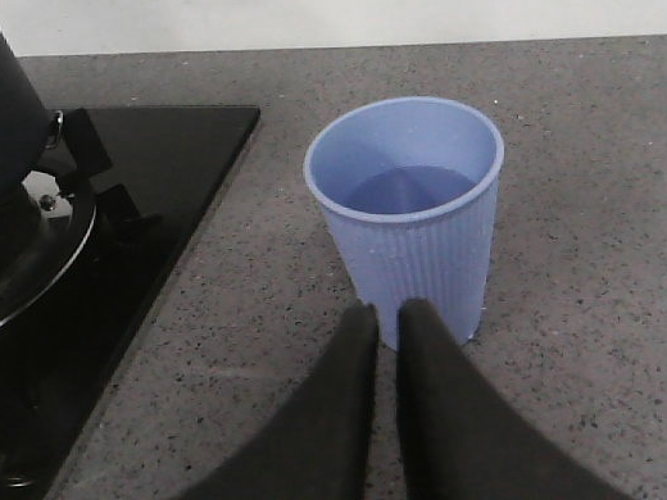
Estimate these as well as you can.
[INFO] the pale blue ribbed cup physical width: 7.2cm
[INFO] the pale blue ribbed cup overall length: 11.1cm
[INFO] estimated depth of the pale blue ribbed cup: 30.6cm
